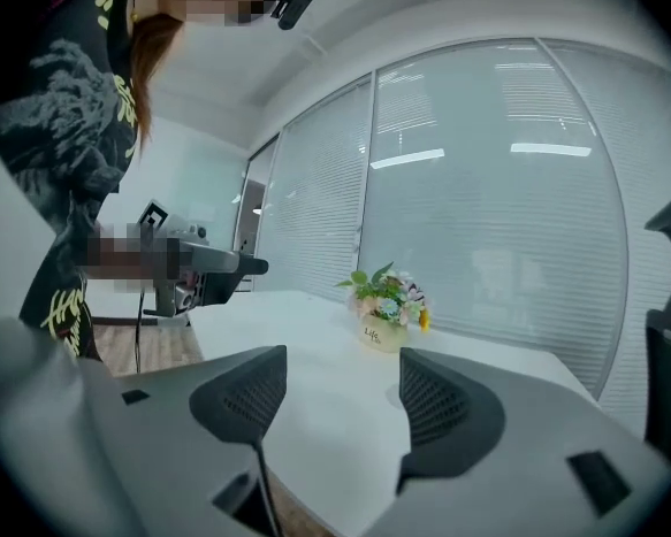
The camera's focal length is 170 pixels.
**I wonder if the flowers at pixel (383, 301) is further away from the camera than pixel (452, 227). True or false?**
false

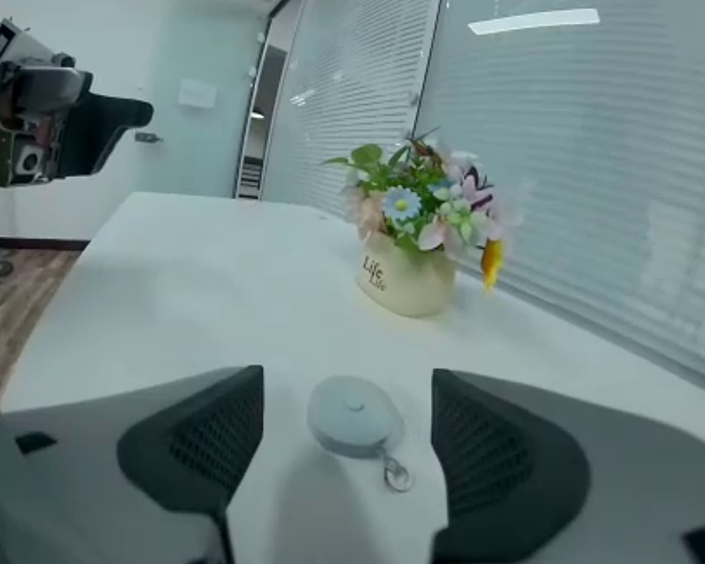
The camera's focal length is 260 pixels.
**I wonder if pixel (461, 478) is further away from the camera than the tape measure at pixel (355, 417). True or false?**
false

